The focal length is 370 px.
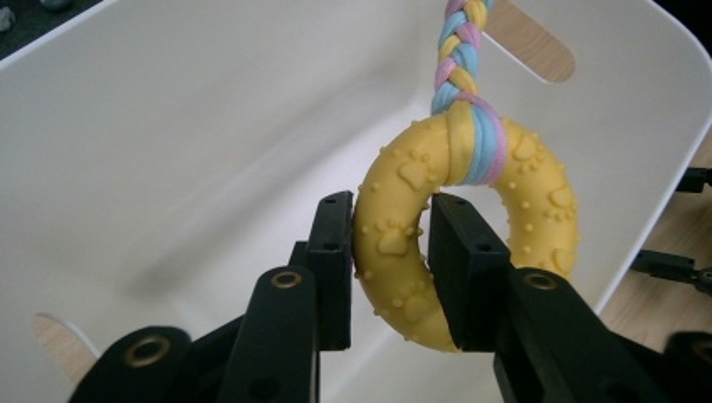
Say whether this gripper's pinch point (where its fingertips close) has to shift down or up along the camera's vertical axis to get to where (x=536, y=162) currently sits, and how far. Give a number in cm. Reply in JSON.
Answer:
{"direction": "up", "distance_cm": 1.7}

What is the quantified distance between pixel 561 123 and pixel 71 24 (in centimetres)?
24.1

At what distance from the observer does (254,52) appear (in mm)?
193

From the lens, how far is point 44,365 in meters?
0.115

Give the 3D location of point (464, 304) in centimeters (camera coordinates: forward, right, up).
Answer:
(7.6, 2.3, -2.2)

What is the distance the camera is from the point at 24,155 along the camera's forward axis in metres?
0.133

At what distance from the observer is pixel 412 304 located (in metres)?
0.090

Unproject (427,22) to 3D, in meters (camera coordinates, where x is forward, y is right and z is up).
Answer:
(0.236, 0.046, 0.117)

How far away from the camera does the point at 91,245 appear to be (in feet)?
0.605

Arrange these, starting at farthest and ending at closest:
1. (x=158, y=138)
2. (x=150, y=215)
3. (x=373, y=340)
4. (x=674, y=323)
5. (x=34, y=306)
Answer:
(x=674, y=323), (x=373, y=340), (x=150, y=215), (x=158, y=138), (x=34, y=306)

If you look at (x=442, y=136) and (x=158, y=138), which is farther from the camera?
(x=158, y=138)

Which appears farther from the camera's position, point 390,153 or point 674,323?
point 674,323

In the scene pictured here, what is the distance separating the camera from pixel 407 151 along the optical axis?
91 millimetres

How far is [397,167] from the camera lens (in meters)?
0.091

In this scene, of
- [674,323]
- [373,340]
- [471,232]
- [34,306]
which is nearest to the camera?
[471,232]

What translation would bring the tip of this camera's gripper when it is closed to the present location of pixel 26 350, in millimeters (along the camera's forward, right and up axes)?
(0, -113, -39)

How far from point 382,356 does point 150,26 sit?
21.9 centimetres

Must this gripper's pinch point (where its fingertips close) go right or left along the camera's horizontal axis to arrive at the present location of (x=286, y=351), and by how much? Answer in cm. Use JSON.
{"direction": "left", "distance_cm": 2.0}

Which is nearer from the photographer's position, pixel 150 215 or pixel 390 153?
pixel 390 153

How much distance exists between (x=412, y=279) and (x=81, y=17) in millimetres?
137

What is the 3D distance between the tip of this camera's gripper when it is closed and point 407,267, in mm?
25

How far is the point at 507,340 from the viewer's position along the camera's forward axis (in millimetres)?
72

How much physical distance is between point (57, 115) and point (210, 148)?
0.087 m

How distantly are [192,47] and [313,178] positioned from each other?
122 millimetres

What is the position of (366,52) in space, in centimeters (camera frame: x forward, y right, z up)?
(26.2, 0.8, 10.7)

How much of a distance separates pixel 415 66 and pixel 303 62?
0.087 meters

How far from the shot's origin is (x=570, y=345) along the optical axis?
5.5 centimetres
